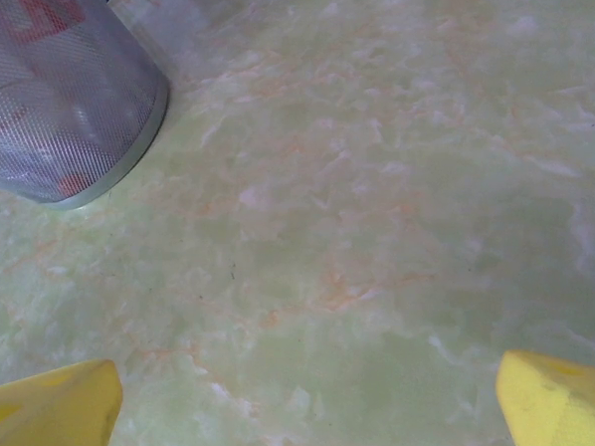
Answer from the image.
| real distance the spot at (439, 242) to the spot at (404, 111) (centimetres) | 11.3 |
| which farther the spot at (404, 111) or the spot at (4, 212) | spot at (4, 212) |
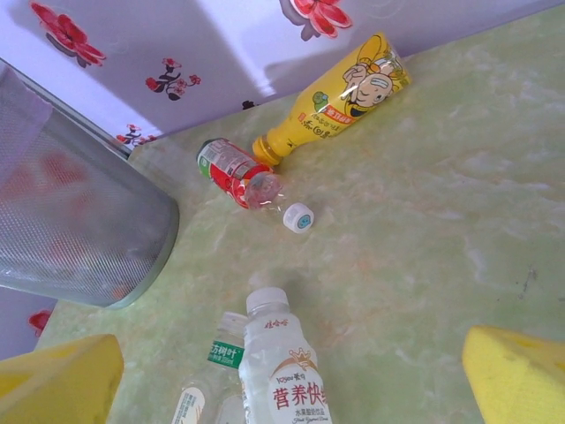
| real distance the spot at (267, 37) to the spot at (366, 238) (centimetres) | 33.0 |
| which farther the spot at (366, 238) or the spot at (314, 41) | spot at (314, 41) |
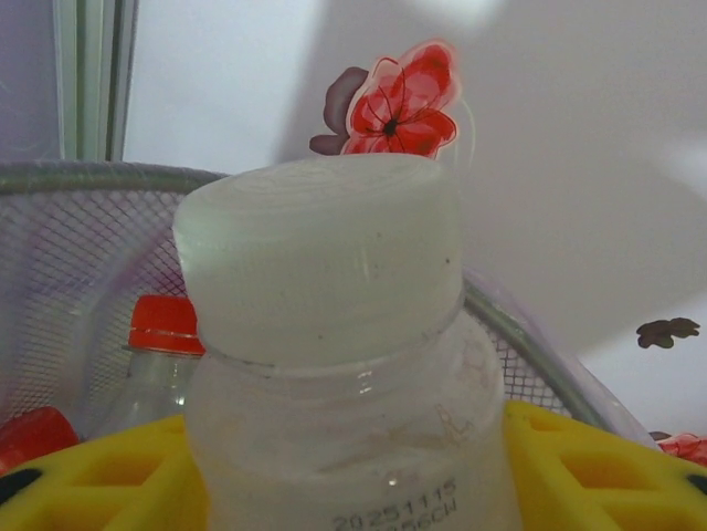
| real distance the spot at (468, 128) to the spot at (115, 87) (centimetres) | 26.5 |
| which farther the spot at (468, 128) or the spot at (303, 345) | spot at (468, 128) |
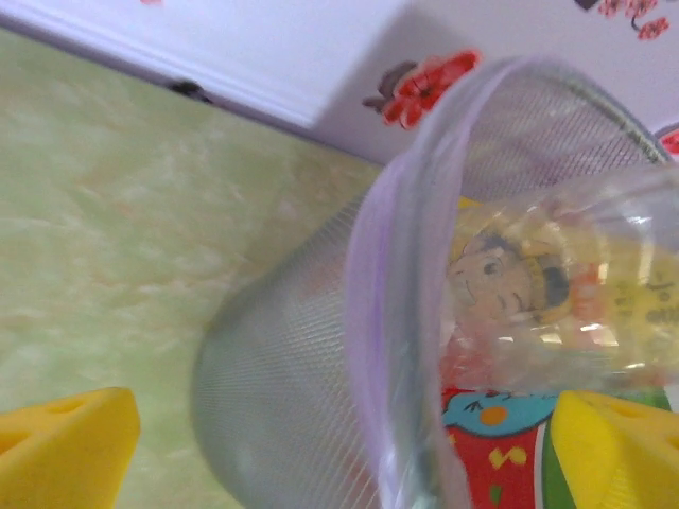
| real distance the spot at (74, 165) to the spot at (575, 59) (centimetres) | 43.8 |
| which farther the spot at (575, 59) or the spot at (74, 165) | spot at (575, 59) |
